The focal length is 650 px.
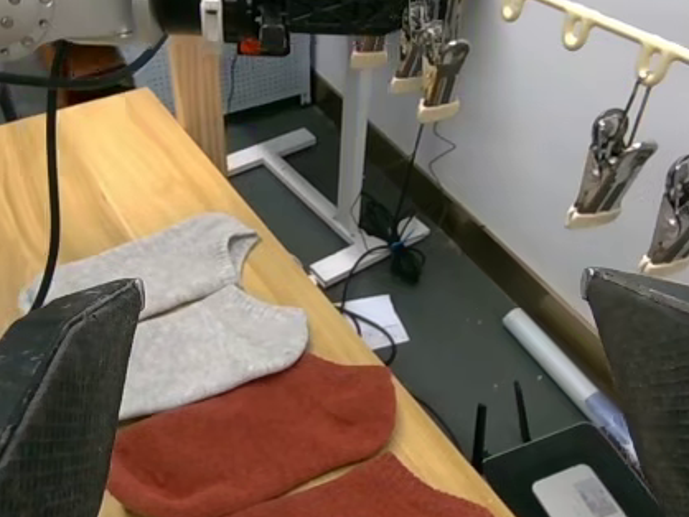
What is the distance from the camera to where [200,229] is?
508mm

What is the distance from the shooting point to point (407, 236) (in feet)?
4.82

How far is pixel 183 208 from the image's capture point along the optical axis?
537 millimetres

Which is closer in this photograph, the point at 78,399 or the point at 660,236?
the point at 78,399

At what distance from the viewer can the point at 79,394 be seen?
0.08 meters

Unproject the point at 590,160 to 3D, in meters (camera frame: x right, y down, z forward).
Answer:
(0.092, -0.037, 0.244)

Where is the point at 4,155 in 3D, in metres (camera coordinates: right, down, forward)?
(-0.317, -0.096, 0.576)

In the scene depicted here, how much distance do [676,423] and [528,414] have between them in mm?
1180

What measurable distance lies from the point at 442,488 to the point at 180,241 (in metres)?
0.26

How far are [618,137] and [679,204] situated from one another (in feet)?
0.10

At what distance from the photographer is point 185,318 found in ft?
1.46

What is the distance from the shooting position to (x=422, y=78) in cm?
33.4

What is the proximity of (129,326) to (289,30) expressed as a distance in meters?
0.25

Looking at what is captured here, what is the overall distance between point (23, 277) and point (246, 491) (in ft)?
0.81

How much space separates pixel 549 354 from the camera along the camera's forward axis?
1.25 m

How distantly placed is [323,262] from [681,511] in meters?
1.34

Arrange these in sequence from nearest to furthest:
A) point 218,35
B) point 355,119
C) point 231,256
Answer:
1. point 218,35
2. point 231,256
3. point 355,119

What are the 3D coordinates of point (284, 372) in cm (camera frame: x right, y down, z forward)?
(-3.9, 7.3, 41.7)

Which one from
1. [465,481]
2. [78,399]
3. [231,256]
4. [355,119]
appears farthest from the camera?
[355,119]

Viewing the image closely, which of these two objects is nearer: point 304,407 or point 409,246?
point 304,407

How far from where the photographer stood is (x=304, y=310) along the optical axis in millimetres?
462

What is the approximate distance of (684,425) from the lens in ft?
0.27

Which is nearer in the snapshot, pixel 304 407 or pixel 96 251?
pixel 304 407
